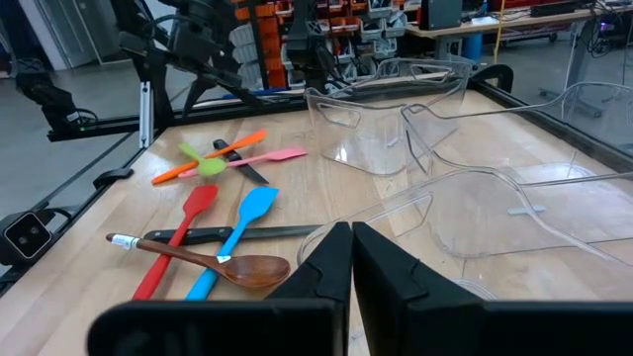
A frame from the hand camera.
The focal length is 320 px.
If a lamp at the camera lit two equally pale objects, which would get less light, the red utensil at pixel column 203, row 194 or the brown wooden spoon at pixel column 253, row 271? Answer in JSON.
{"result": "the red utensil"}
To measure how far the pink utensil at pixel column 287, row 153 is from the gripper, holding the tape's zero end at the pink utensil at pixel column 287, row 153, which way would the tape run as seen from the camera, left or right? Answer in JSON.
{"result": "right"}
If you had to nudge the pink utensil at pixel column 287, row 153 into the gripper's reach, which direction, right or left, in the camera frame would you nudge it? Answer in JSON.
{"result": "right"}
